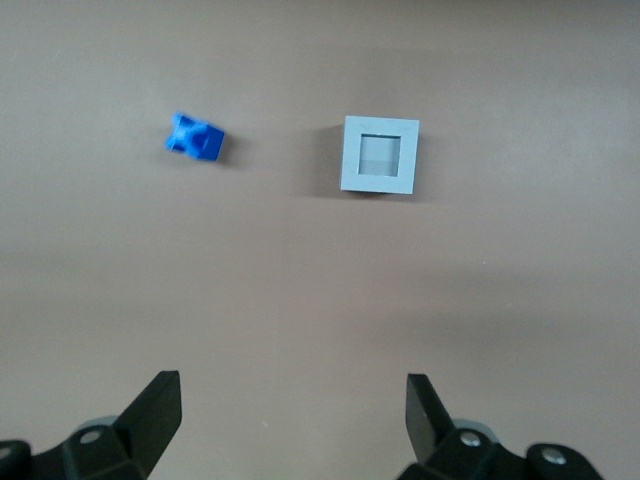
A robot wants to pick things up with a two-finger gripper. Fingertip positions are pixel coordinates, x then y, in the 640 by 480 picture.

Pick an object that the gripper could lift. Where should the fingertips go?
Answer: [[172, 105], [212, 167]]

